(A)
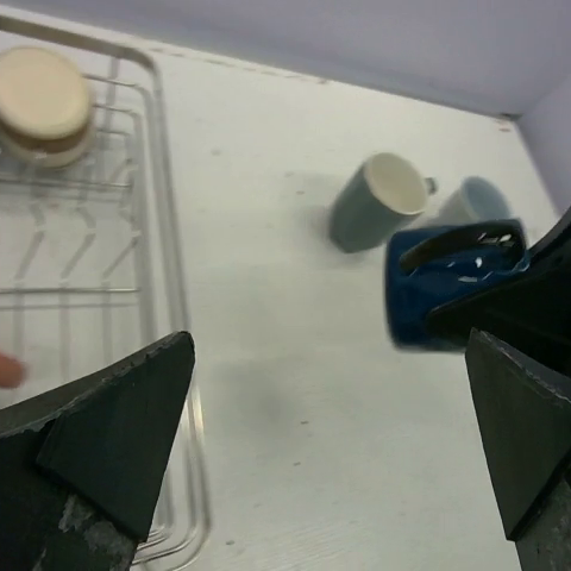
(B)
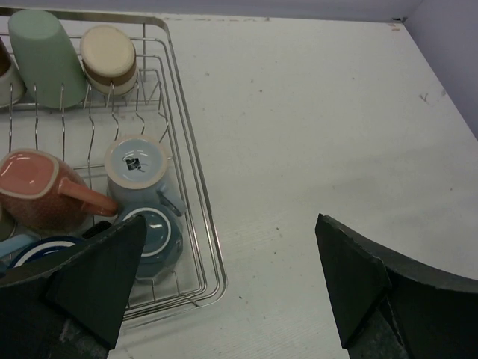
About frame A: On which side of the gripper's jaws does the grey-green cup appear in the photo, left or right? right
